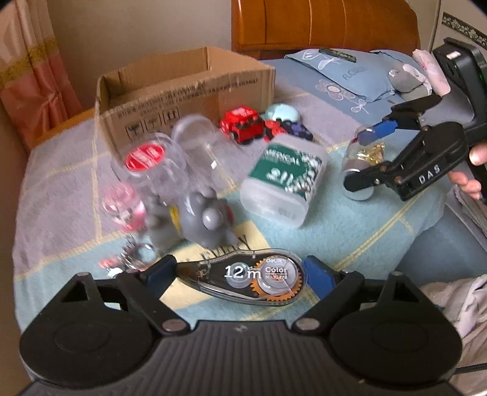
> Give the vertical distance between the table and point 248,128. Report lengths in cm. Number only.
2.0
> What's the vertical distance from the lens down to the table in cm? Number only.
17.8
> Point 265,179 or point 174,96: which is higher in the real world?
point 174,96
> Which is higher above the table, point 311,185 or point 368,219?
point 311,185
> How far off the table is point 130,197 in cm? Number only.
4.2
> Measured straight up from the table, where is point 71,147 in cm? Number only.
0.0
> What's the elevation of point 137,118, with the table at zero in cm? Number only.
5.5
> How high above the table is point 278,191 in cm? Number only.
3.9
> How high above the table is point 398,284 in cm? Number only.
9.8
